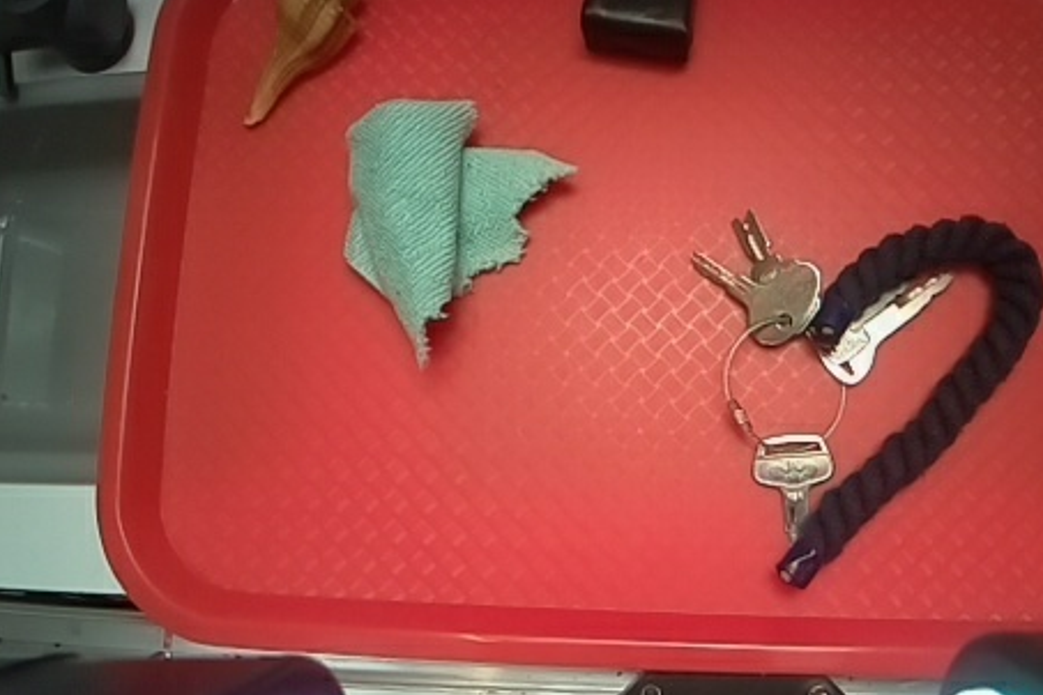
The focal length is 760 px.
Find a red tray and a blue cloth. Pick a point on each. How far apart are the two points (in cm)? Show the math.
Red tray: pixel (611, 560), depth: about 28.9 cm
Blue cloth: pixel (434, 215), depth: about 27.8 cm
Difference in the image plane: about 14.4 cm
Depth difference = 28.9 - 27.8 = 1.1 cm
Distance = sqrt(difference in the image plane^2 + depth difference^2) = sqrt(14.4^2 + 1.1^2) = 14.4 cm
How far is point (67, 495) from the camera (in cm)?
31.7
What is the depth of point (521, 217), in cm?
30.3
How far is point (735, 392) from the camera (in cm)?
29.4
